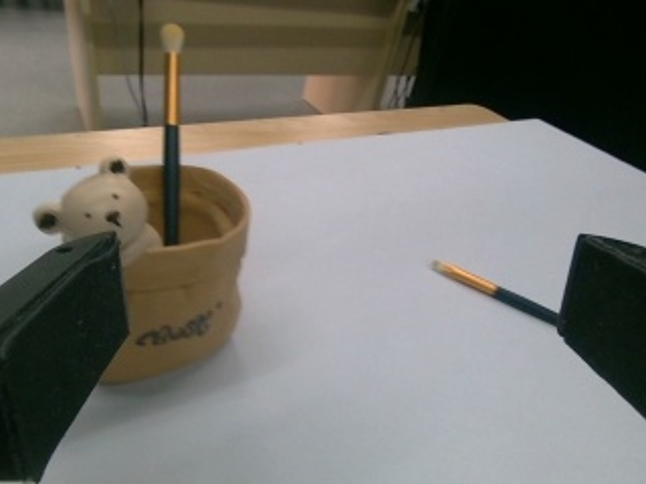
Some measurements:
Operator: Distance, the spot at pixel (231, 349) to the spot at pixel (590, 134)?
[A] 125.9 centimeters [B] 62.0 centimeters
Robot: A
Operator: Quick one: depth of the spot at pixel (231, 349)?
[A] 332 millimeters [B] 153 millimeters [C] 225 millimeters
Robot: C
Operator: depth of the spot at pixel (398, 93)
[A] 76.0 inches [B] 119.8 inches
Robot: A
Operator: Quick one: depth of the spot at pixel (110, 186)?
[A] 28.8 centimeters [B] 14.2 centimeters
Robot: B
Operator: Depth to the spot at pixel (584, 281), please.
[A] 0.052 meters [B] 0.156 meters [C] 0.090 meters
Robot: C
